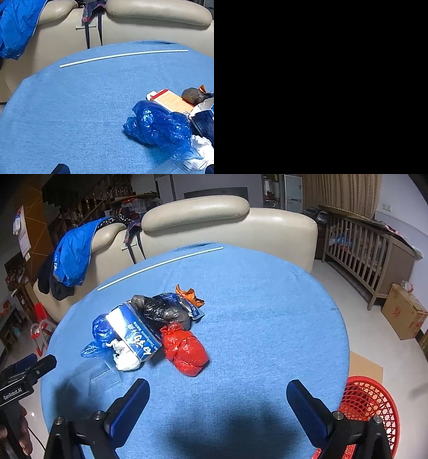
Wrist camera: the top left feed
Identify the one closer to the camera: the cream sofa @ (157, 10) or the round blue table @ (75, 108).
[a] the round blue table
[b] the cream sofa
[a]
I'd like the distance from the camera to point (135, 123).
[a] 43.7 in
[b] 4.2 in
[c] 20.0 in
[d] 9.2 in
[d]
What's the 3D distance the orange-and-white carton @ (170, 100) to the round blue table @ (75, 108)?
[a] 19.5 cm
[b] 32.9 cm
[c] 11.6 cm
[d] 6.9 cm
[a]
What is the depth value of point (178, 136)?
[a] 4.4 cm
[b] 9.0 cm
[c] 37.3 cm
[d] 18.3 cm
[d]
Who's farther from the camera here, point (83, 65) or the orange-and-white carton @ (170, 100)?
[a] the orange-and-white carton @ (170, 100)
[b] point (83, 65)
[b]
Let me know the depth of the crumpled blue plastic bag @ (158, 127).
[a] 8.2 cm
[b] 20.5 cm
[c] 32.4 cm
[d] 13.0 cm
[b]
